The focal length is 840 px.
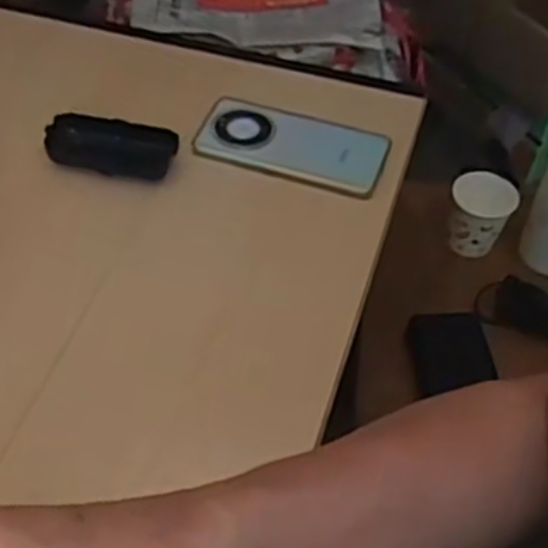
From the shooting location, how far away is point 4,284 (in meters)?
0.611

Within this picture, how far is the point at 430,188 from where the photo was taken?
3.320 ft

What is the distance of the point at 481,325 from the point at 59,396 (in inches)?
19.20

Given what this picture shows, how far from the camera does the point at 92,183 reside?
709 mm

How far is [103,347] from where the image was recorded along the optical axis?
615 mm

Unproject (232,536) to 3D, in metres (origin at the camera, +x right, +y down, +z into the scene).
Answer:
(-0.016, 0.099, 0.310)

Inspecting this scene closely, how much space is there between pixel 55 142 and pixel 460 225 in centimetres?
46.4

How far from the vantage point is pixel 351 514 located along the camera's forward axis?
347mm

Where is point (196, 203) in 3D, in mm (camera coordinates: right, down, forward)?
(-66, -58, 716)

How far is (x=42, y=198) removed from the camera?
673 mm

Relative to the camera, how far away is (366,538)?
1.179ft

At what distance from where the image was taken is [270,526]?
1.053 ft

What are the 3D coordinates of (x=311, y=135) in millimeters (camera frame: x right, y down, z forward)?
(32, -122, 776)

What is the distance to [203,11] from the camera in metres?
1.220
